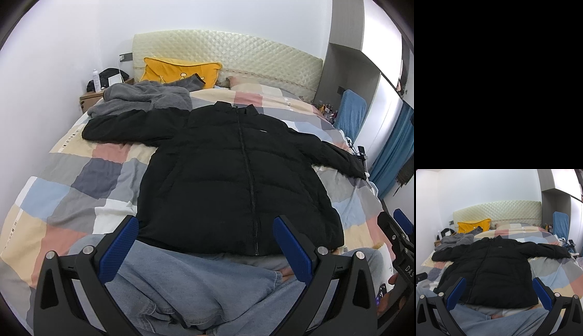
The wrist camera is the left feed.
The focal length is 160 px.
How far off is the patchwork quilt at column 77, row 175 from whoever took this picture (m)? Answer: roughly 0.426 metres
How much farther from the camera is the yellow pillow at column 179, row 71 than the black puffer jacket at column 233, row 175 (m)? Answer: roughly 0.675 metres
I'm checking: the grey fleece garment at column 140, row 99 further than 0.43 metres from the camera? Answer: yes
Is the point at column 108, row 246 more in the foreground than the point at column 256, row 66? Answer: yes
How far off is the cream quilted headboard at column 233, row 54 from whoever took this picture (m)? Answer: roughly 1.048 metres
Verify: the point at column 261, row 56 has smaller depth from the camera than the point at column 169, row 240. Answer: no
